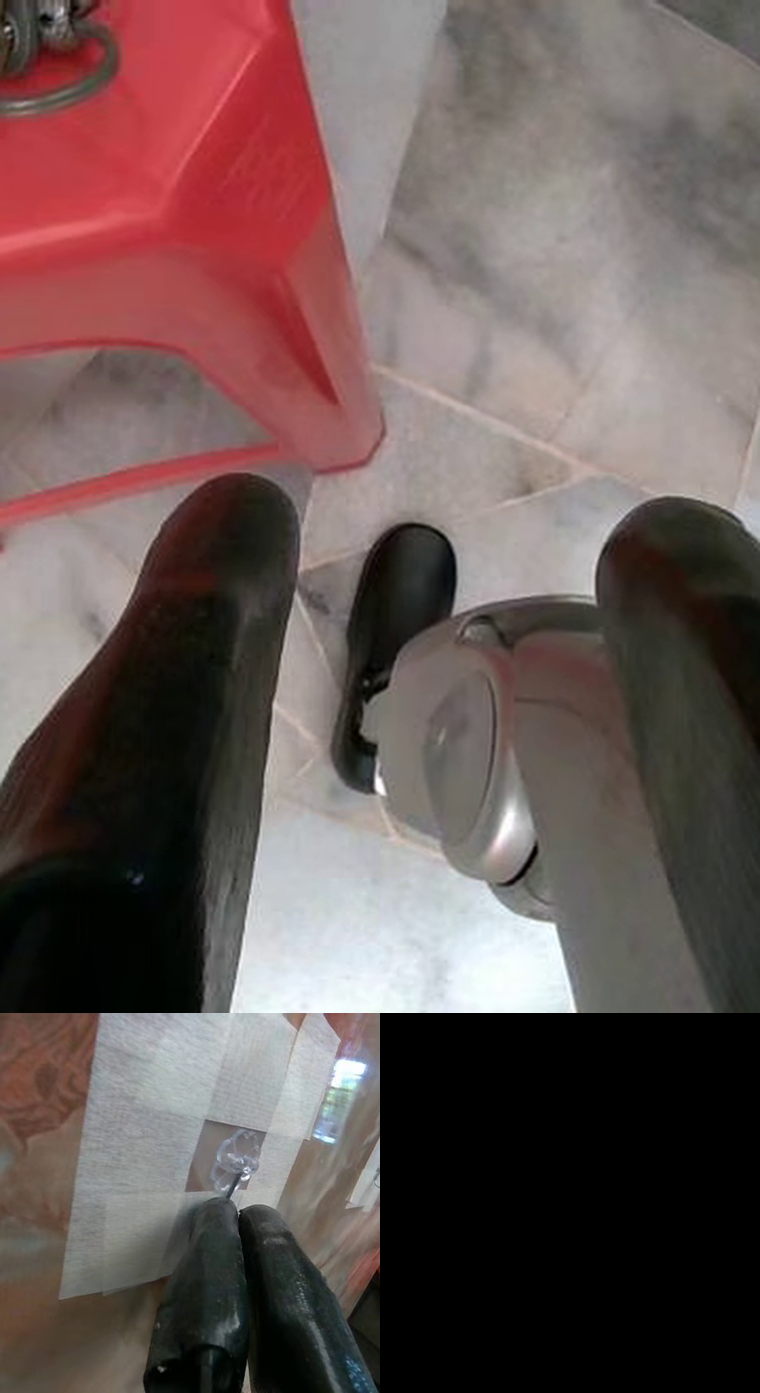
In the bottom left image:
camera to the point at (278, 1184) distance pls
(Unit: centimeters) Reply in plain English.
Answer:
The depth of the point at (278, 1184) is 13.8 cm.
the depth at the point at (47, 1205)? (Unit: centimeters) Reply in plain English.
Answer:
The depth of the point at (47, 1205) is 7.3 cm.
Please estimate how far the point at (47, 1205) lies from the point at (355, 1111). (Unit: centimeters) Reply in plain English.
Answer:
As the crow flies, the point at (47, 1205) to the point at (355, 1111) is 15.7 cm.
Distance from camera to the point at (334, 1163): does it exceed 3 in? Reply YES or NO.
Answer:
YES
